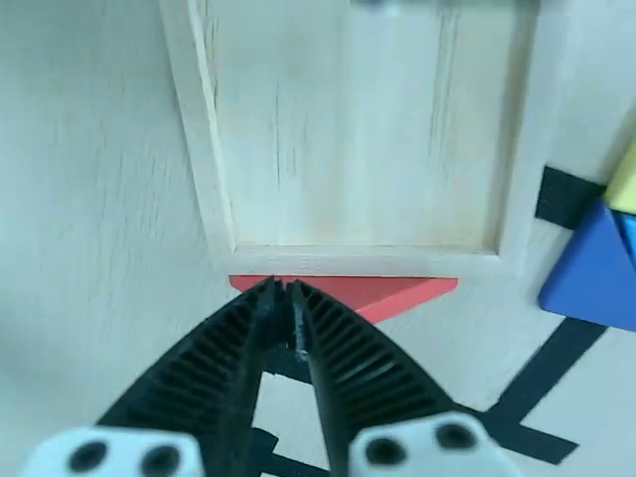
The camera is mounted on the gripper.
Is point (49, 107) nearer to the camera than point (59, 319), or the other way round?
(a) point (59, 319)
(b) point (49, 107)
b
